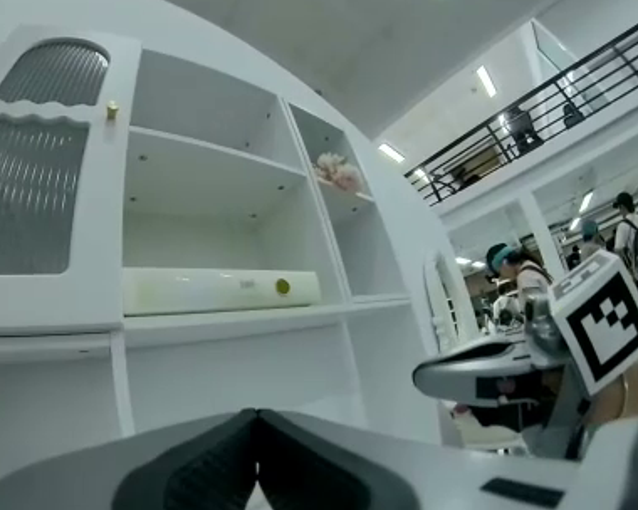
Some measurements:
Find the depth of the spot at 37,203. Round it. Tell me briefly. The depth at the spot at 37,203 is 18 centimetres.
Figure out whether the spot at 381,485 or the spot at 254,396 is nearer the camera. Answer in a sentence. Of the spot at 254,396 and the spot at 381,485, the one in front from the camera's view is the spot at 381,485.
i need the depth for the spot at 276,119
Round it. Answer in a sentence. The spot at 276,119 appears at a camera distance of 68 centimetres.
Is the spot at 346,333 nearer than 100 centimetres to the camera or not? Yes.
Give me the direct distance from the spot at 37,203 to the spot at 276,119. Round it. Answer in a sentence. Taking depth into account, the spot at 37,203 and the spot at 276,119 are 63 centimetres apart.
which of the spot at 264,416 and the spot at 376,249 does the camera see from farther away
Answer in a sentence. Comparing how far the spot at 264,416 and the spot at 376,249 are from the camera, the farther is the spot at 376,249.
